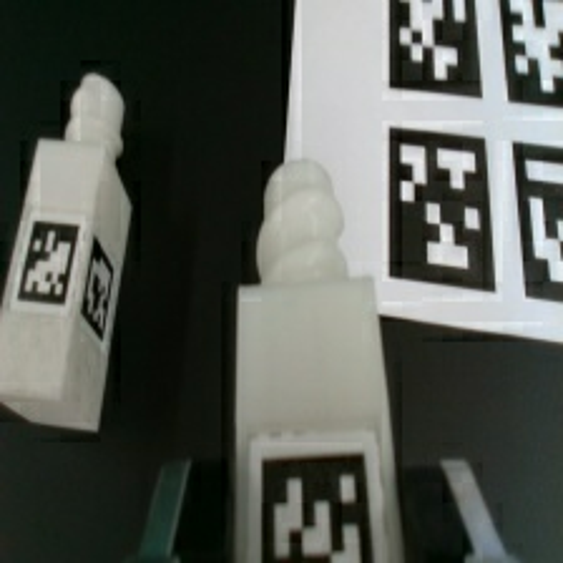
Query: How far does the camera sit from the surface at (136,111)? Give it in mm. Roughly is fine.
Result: 211 millimetres
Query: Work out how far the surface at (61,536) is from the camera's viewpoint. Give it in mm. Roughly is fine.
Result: 162 millimetres
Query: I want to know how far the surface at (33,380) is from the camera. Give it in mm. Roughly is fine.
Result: 145 millimetres
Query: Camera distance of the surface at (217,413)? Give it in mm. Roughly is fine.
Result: 171 millimetres
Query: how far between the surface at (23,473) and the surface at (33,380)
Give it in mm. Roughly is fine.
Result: 39 millimetres
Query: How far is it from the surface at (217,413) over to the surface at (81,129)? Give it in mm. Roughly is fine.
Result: 93 millimetres
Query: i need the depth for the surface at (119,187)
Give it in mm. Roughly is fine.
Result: 182 millimetres
